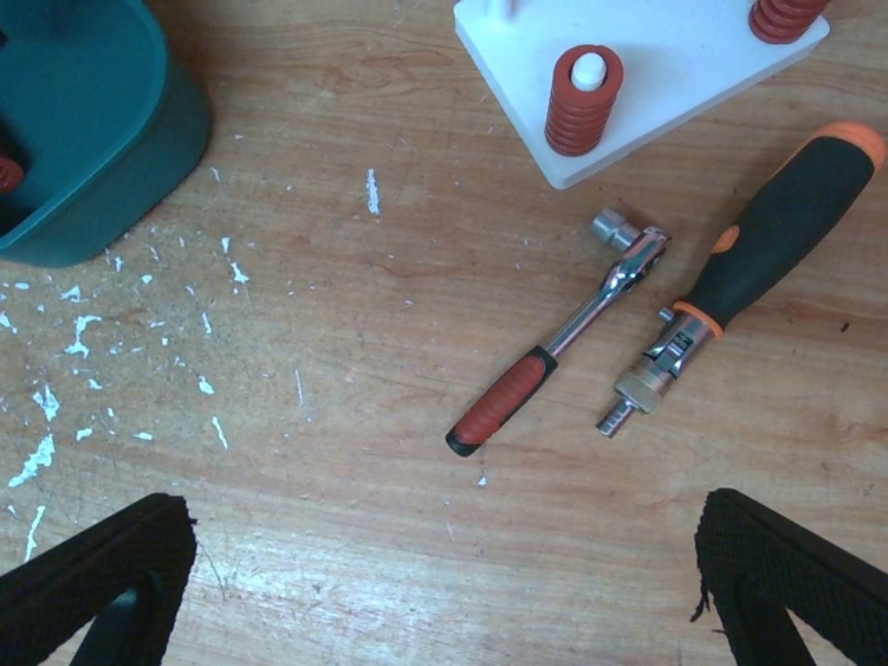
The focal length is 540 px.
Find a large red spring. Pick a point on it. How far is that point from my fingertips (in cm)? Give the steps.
Where the fingertips would meet: pixel (444, 516), depth ≈ 9.6 cm
Large red spring: pixel (577, 117), depth ≈ 24.1 cm
Forward = object depth - fingertip depth = 24.1 - 9.6 = 14.5 cm
Right of the fingertips ≈ 6.1 cm
Down from the fingertips ≈ -12.8 cm
Distance = √(forward² + right² + down²) = √(14.5² + 6.1² + (-12.8)²) = 20.3 cm
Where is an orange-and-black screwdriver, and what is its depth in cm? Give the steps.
Pixel: (802, 201)
Opposite edges: (711, 256), (756, 299)
Apparent size = √((756 - 711)² + (299 - 256)²) = 62 px
Real size ≈ 2.9 cm
Depth = focal length · real size / apparent size = 540 · 2.9 / 62 = 25.3 cm
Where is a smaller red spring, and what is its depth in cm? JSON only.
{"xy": [779, 21], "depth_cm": 26.0}
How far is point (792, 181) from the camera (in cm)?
24.9
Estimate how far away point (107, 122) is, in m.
0.327
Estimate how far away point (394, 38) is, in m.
0.317
